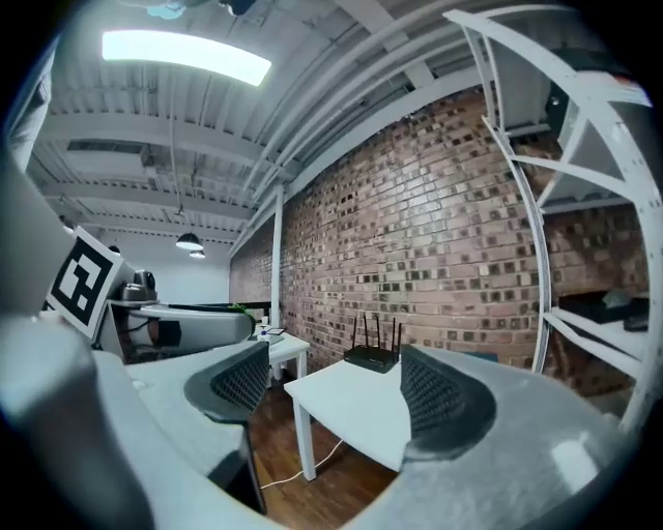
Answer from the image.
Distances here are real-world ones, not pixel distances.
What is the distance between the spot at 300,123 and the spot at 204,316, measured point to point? 211 centimetres
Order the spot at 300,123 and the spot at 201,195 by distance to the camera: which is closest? the spot at 300,123
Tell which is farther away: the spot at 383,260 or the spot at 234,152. the spot at 234,152
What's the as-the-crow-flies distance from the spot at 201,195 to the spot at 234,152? 183 centimetres
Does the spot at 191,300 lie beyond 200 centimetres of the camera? yes
